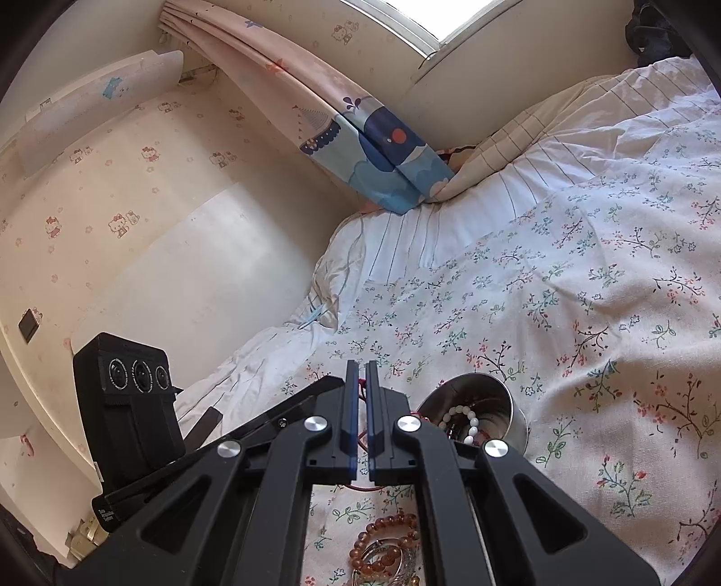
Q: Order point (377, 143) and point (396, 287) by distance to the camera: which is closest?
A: Between point (377, 143) and point (396, 287), the lens is nearest to point (396, 287).
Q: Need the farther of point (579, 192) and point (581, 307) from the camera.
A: Measured from the camera, the farther of point (579, 192) and point (581, 307) is point (579, 192).
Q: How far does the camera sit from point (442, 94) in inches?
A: In this image, the depth of point (442, 94) is roughly 30.2 inches.
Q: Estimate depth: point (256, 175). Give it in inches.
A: From the viewpoint of this photo, point (256, 175) is 42.3 inches away.
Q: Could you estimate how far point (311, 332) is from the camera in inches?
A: Point (311, 332) appears at a camera distance of 28.5 inches.
